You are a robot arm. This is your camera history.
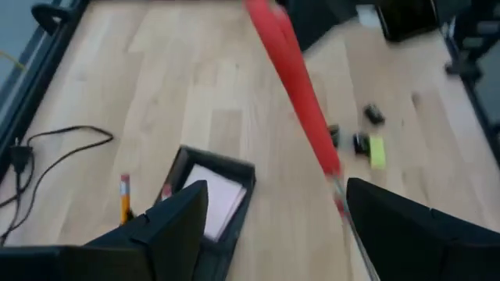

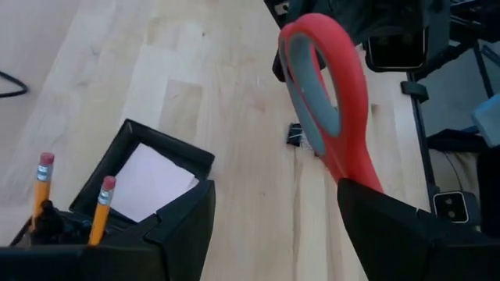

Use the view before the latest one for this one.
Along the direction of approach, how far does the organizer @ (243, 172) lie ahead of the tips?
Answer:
About 0.206 m.
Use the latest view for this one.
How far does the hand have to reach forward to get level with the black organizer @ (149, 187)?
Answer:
About 0.147 m.
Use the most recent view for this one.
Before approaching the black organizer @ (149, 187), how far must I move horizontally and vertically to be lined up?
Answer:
Left 0.123 m, then down 0.085 m.
